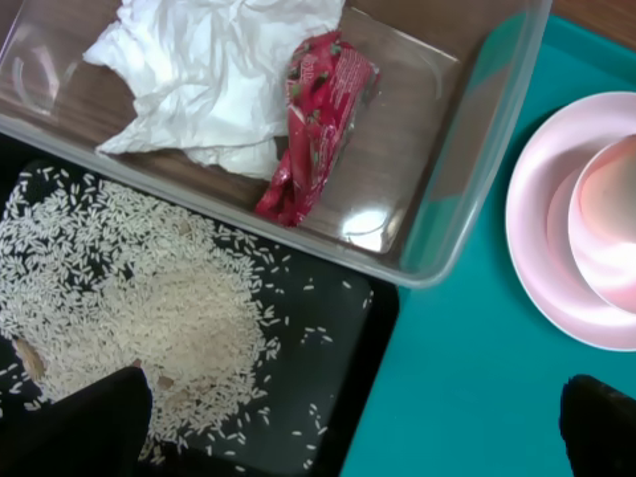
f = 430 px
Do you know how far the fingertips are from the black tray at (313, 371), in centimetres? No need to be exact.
My estimate: 21 centimetres.
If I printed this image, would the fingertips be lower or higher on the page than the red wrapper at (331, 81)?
In the image, the fingertips appear lower than the red wrapper at (331, 81).
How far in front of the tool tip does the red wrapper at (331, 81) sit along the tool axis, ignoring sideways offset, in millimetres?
205 millimetres along the approach axis.
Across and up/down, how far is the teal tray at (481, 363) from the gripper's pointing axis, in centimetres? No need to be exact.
To center the teal tray at (481, 363) on the tool axis, the gripper moves 9 centimetres to the right and 15 centimetres down.
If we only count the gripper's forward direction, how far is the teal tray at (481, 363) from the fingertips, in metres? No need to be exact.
0.17 metres ahead.
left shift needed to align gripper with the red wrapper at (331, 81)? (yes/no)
yes
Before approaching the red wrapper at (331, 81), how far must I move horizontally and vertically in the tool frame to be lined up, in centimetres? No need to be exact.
It's 2 centimetres to the left and 4 centimetres up.
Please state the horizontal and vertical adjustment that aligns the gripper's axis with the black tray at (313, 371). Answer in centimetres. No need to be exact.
The alignment correction needed for the black tray at (313, 371) in the tool frame is 3 centimetres to the left and 14 centimetres down.
